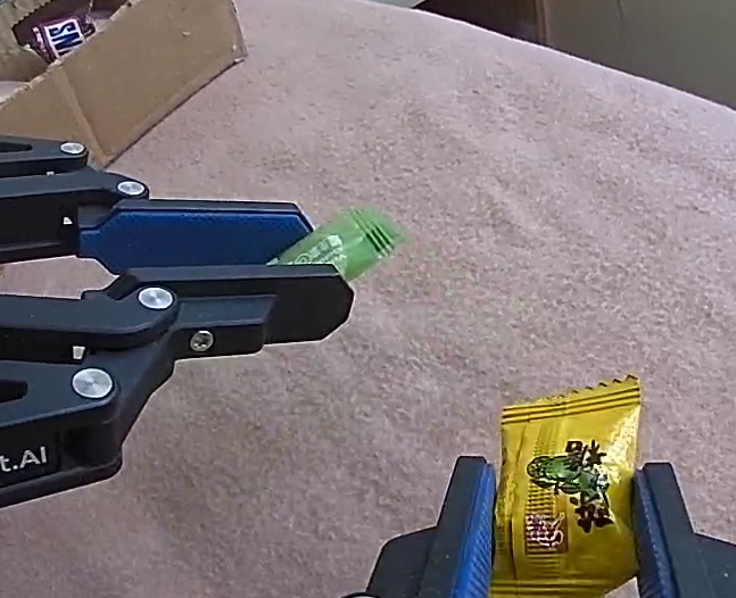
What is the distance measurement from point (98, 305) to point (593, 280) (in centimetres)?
13.9

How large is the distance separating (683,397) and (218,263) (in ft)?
0.406

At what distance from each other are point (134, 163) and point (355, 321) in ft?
0.526

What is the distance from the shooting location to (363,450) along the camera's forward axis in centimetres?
18.4

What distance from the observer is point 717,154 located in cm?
21.9

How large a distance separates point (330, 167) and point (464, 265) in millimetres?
77

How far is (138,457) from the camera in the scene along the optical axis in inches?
7.95

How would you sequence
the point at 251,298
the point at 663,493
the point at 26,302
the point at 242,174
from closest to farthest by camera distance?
the point at 663,493, the point at 26,302, the point at 251,298, the point at 242,174

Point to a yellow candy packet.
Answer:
(569, 501)

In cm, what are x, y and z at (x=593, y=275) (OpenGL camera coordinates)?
(6.6, 0.7, -20.0)

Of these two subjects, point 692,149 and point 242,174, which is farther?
point 242,174

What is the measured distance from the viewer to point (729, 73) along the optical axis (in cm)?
61.2

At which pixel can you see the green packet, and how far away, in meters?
(353,246), 0.164 meters

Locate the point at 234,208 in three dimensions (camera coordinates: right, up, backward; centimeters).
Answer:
(-3.4, 2.2, -17.4)

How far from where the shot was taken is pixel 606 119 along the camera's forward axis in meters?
0.245

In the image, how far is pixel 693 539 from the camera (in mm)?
85

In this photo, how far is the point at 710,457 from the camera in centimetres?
15.3

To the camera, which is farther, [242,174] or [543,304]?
[242,174]

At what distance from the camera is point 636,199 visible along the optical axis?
21.5cm
